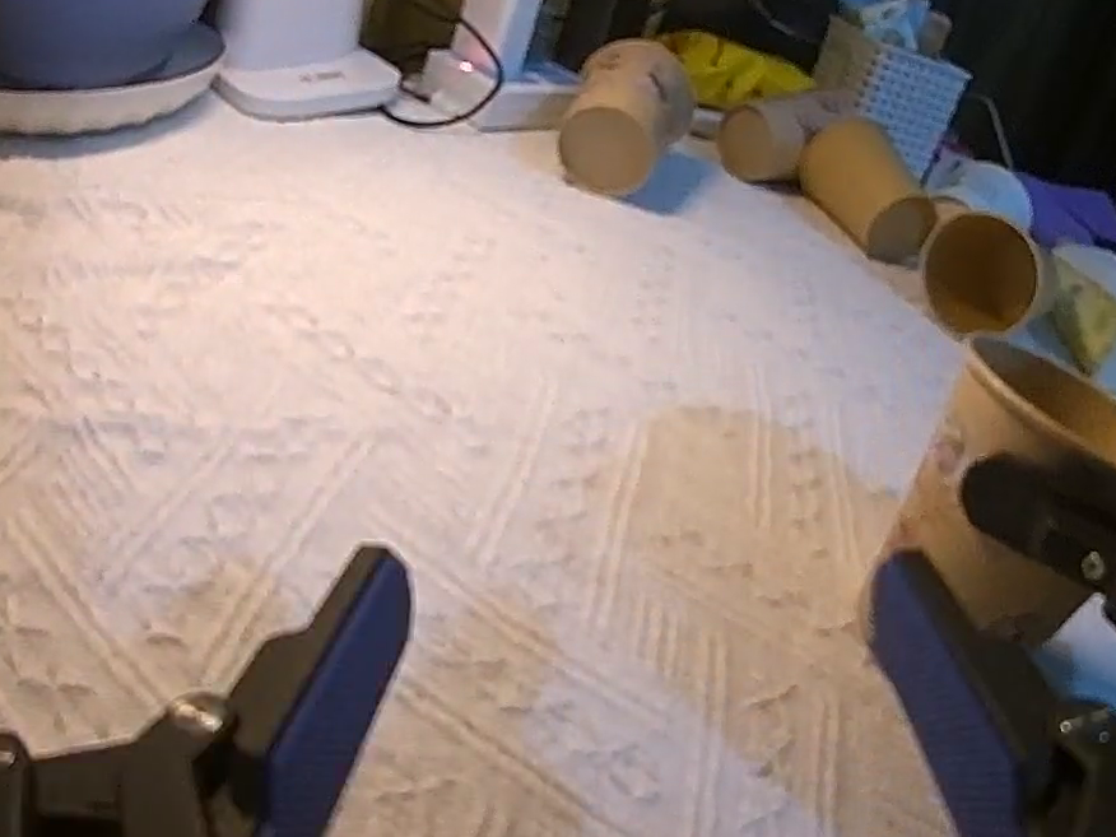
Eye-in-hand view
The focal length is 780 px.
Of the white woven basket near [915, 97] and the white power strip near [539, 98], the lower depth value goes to the white power strip.
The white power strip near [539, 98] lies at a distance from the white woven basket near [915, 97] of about 31.2 centimeters.
